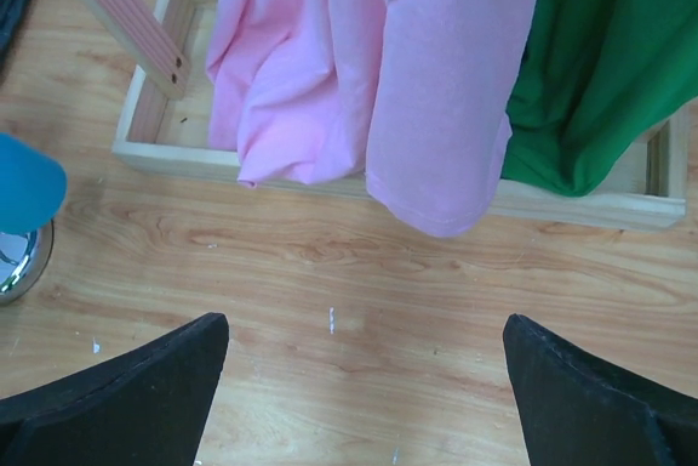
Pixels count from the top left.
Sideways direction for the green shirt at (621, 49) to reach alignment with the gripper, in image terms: left.
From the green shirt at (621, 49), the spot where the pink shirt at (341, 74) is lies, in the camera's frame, 18.3 cm to the left, 2.4 cm down and 1.5 cm back.
